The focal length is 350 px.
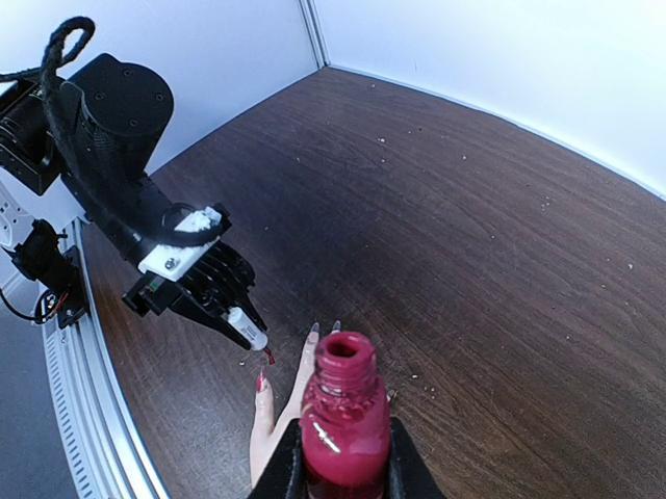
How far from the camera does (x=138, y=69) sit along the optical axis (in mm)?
177

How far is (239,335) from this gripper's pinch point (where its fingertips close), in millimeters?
187

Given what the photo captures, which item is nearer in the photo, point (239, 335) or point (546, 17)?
point (239, 335)

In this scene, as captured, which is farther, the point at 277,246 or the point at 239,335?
the point at 277,246

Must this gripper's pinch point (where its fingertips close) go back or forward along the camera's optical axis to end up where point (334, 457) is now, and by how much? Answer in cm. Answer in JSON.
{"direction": "back", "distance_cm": 2.8}

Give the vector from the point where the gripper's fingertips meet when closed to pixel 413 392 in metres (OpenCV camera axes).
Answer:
(0.068, 0.080, 0.212)

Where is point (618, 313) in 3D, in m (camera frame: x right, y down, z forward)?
(0.302, 0.071, 0.292)

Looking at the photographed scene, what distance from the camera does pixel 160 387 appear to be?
35.5 centimetres

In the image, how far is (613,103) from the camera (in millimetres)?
375

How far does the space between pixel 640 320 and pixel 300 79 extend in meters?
0.888

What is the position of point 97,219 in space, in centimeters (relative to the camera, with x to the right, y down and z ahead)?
(-17.8, -2.0, 21.9)

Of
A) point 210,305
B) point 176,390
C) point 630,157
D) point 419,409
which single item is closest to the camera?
point 210,305

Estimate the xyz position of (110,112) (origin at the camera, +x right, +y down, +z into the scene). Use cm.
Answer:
(-12.6, -7.5, 15.8)

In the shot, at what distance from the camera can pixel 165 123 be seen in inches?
7.14

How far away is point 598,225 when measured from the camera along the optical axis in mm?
366

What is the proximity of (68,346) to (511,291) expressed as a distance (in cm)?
61.4

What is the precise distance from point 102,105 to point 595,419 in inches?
17.59

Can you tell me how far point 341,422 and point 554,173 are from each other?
0.504m

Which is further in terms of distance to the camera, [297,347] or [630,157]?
[630,157]

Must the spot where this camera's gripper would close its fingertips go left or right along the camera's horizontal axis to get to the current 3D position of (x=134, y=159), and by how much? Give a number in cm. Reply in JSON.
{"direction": "left", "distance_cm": 12.5}

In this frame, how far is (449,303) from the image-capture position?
13.93 inches

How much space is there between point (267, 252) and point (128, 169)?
27.0cm

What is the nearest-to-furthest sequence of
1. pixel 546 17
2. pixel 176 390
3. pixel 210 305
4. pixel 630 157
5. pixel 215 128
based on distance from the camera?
pixel 210 305 → pixel 176 390 → pixel 546 17 → pixel 630 157 → pixel 215 128

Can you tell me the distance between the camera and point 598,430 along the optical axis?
0.756 ft

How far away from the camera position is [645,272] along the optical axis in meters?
0.308

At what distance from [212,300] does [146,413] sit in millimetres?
285

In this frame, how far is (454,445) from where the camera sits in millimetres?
264
